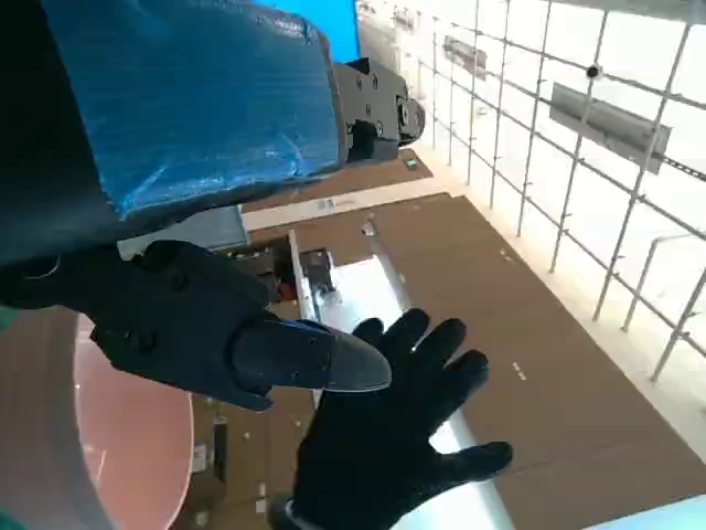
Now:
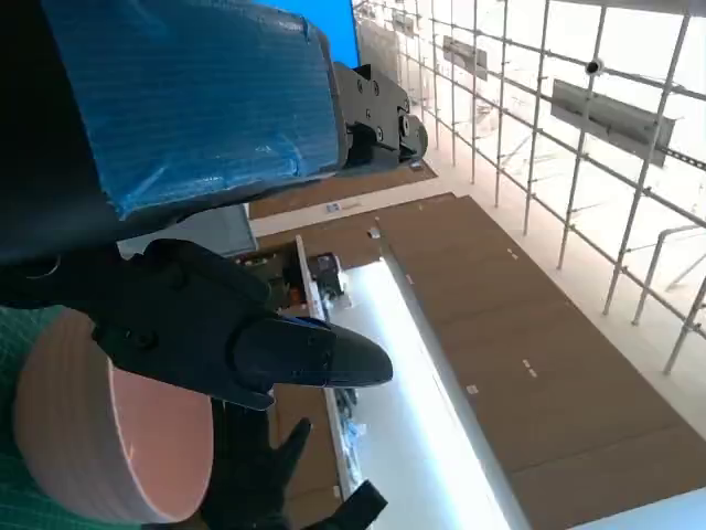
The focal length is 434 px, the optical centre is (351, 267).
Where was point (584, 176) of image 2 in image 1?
[579, 180]
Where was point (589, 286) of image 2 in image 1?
[580, 291]
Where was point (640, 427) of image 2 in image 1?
[627, 434]
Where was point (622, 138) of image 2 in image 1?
[619, 144]
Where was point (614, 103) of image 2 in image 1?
[613, 108]
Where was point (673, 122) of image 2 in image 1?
[670, 129]
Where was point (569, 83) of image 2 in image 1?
[569, 87]
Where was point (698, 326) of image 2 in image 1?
[687, 334]
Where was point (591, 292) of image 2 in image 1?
[582, 296]
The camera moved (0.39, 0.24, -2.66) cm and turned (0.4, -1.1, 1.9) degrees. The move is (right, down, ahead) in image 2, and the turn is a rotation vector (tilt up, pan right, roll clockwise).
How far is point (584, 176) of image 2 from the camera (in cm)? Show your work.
In image 1: (579, 180)
Lens distortion: small
Corrected for the turn = (579, 180) rotated by (-0.4, 1.1, -1.9) degrees = (586, 175)
Shift in x = 586 - 584 = 2 px, too small to triangulate
Depth ~ 306.3 cm
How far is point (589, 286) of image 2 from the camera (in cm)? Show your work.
In image 1: (580, 291)
Lens distortion: small
Corrected for the turn = (580, 291) rotated by (-0.4, 1.1, -1.9) degrees = (592, 286)
Shift in x = 592 - 589 = 3 px, too small to triangulate
Depth ~ 302.2 cm
